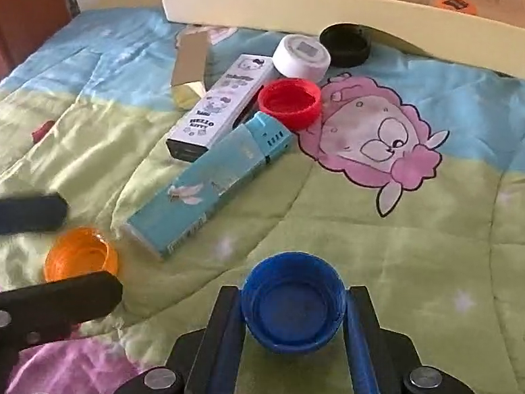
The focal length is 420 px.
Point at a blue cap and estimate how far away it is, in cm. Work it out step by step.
Pixel: (295, 303)
Opposite edges: (293, 252), (293, 353)
Size in the image = 353 - 252 = 101 px
True size: about 2.9 cm
Depth = focal length * true size / size in the image = 420 * 2.9 / 101 = 12.1 cm
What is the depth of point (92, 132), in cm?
20.8
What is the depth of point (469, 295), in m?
0.14
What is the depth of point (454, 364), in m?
0.12
